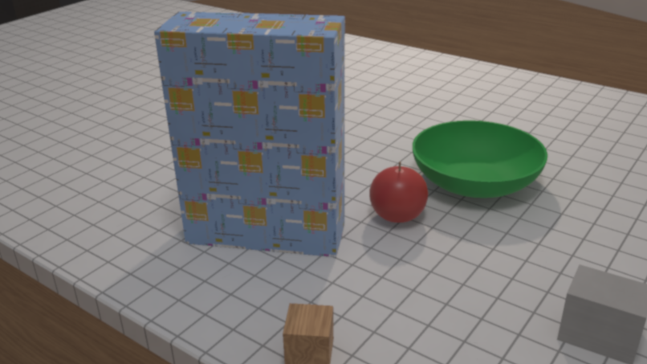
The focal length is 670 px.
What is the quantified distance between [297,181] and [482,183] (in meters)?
0.21

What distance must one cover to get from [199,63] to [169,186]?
246mm

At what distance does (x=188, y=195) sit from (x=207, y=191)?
0.071 feet

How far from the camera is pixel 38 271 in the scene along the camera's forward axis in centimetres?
67.6

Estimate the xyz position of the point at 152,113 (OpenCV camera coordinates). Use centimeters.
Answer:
(-24.9, -9.9, 97.5)

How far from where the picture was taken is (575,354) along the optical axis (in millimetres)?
551

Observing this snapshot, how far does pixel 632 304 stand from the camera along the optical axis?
527 millimetres

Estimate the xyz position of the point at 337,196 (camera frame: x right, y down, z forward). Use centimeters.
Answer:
(1.3, 1.4, 64.3)

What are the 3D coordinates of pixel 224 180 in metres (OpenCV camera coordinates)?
(-0.095, -0.002, 0.644)

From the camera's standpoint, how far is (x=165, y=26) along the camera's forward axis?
587 mm

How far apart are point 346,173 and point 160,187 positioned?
0.22 m

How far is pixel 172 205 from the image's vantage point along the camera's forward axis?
75.8 cm

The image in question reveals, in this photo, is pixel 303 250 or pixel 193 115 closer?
pixel 193 115

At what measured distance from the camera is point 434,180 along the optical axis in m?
0.74

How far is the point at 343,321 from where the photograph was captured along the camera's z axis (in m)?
0.59

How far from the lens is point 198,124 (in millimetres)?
617

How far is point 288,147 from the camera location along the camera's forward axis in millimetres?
614

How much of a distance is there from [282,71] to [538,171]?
315 mm

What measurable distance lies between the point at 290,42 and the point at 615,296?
33.1cm
